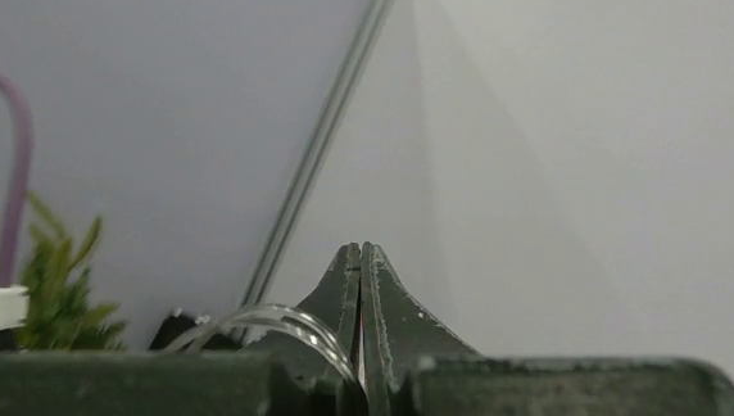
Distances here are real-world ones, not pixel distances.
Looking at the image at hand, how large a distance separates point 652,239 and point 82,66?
0.721 m

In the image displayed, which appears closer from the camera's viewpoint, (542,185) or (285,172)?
(542,185)

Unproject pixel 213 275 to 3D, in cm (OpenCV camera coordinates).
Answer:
(-26.8, 11.7, 97.3)

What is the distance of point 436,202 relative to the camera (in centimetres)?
80.3

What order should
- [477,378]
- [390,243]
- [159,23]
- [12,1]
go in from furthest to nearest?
[390,243] > [159,23] > [12,1] > [477,378]

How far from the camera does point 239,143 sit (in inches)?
35.54

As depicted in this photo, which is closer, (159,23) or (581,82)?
(581,82)

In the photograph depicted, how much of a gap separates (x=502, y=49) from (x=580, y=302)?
0.360 meters

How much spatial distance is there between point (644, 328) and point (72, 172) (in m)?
0.739

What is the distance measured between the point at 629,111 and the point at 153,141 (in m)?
0.642

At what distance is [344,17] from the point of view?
93.1cm

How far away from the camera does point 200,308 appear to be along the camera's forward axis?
3.232 feet

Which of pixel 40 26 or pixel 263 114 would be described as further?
pixel 263 114

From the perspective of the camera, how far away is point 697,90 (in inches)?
23.30

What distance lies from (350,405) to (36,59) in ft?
2.482

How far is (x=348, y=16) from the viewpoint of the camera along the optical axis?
0.936 meters

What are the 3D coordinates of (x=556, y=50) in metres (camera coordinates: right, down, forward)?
(0.246, -0.205, 0.714)

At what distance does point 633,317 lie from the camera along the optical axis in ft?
1.968

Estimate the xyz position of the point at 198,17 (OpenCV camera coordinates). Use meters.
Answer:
(-0.240, -0.271, 0.778)

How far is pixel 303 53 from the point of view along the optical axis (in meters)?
0.909

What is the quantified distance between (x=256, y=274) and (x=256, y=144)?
249 mm

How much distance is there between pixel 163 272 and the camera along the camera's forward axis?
2.982 ft

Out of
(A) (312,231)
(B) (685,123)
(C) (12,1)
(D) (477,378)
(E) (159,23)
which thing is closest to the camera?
(D) (477,378)
